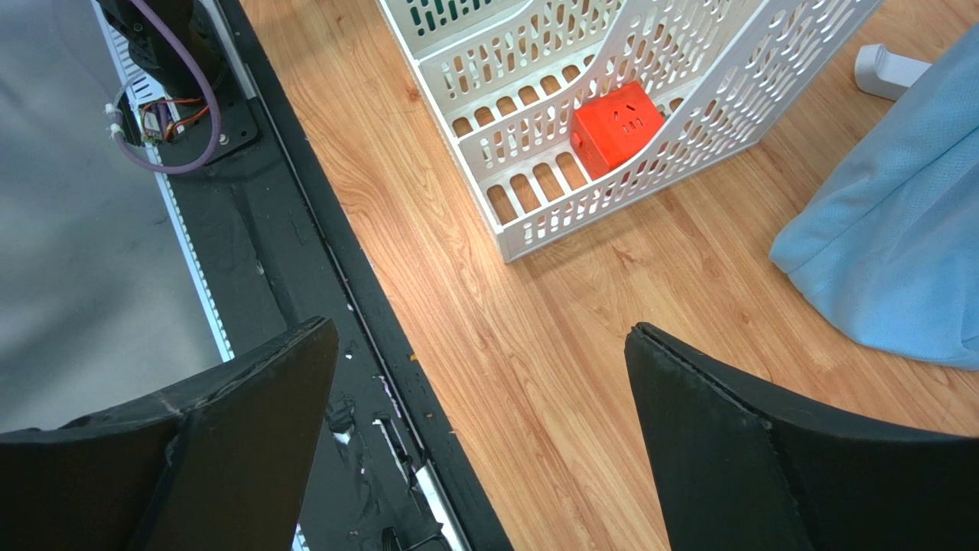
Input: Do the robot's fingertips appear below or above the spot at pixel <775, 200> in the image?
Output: Below
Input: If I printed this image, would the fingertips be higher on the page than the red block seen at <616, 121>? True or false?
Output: False
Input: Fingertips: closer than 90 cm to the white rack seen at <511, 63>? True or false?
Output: True
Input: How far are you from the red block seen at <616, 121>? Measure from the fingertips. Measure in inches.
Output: Approx. 12.0 in
